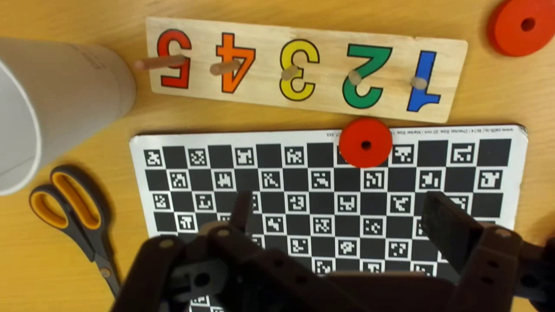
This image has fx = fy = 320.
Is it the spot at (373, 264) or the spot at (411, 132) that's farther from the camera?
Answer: The more distant is the spot at (373, 264).
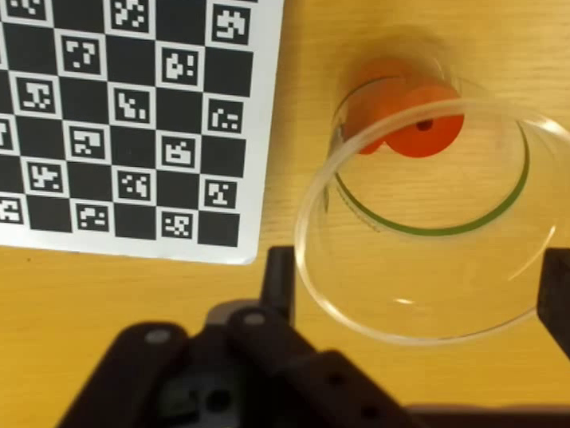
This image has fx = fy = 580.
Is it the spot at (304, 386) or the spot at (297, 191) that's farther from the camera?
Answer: The more distant is the spot at (297, 191).
